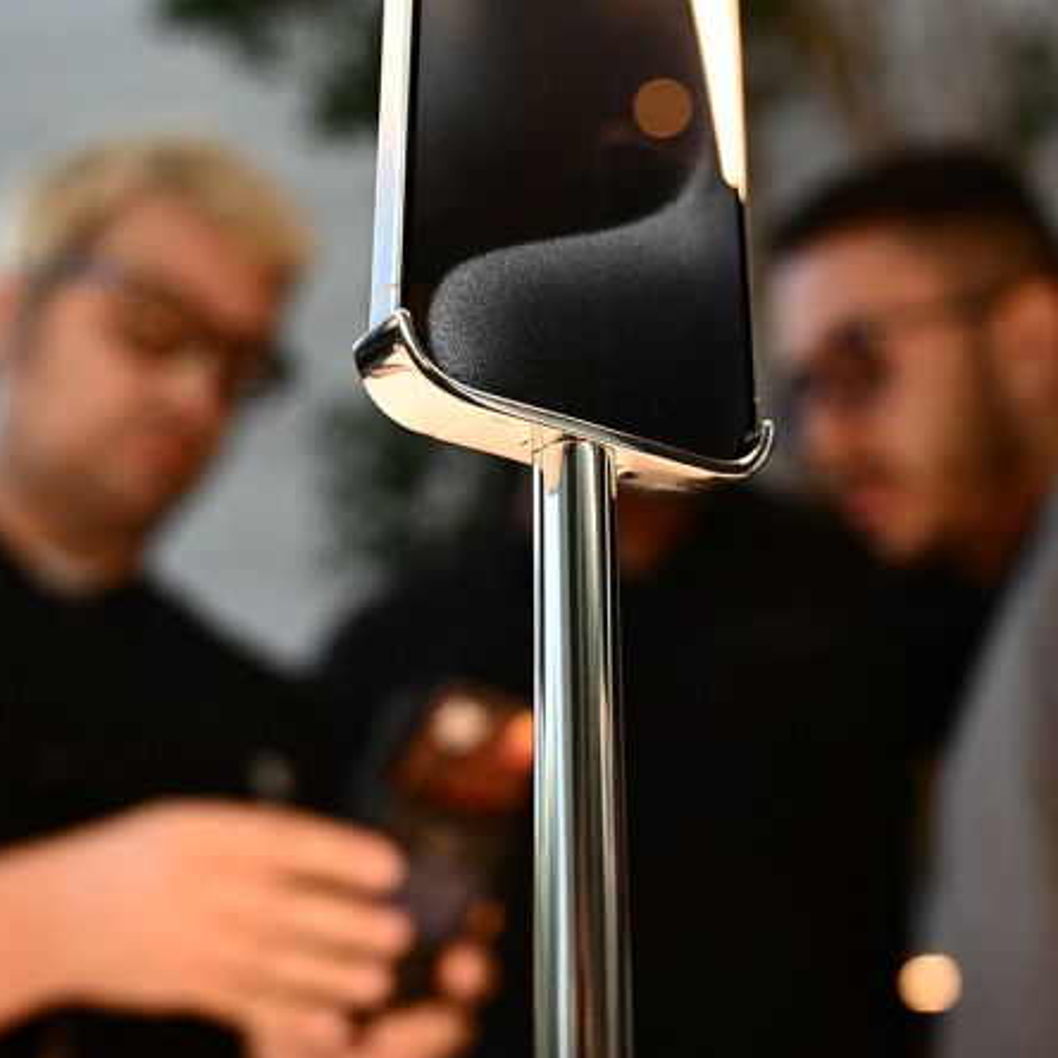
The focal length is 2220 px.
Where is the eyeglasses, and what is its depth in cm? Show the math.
Location: (177, 330)
Endpoints: (51, 263), (282, 387)
Apparent size = √((282 - 51)² + (387 - 263)²) = 262 px
Actual size ≈ 13.5 cm
Depth = focal length · actual size / apparent size = 2220 · 13.5 / 262 = 114.4 cm
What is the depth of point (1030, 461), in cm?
117.0
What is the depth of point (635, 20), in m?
0.427
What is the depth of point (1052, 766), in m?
0.754
